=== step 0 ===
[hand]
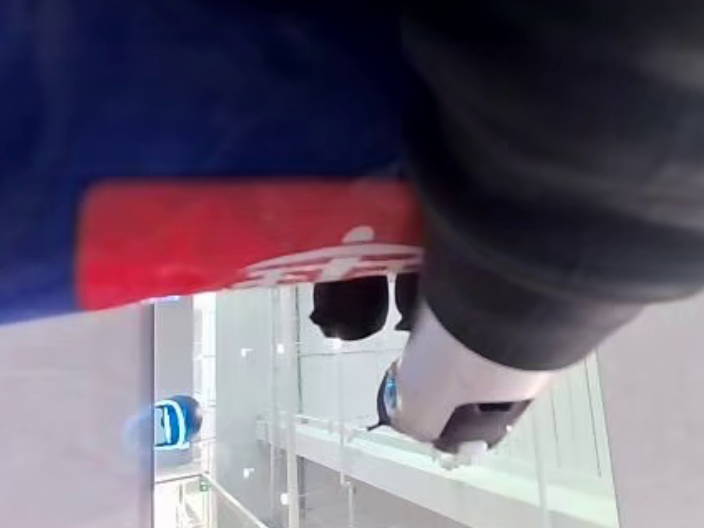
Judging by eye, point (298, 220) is 83 mm from the camera.
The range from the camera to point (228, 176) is 76 mm.
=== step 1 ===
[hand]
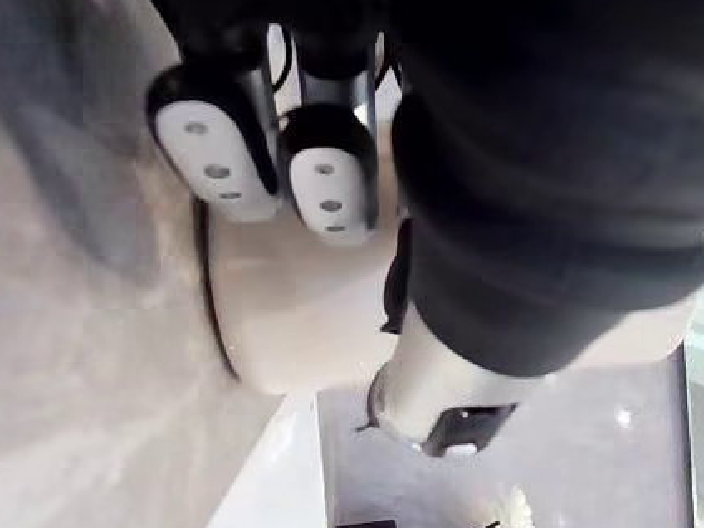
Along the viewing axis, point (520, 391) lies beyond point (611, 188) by 34 mm.
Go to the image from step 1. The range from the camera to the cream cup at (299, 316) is 151 mm.
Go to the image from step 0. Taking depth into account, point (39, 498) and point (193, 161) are 399 mm apart.
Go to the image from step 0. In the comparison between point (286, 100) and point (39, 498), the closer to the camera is point (286, 100).
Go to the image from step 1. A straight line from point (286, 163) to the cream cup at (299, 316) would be 61 mm long.
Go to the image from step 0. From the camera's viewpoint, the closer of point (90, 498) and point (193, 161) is point (193, 161).
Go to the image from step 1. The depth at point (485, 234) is 64 mm.
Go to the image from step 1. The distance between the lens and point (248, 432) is 181 mm.
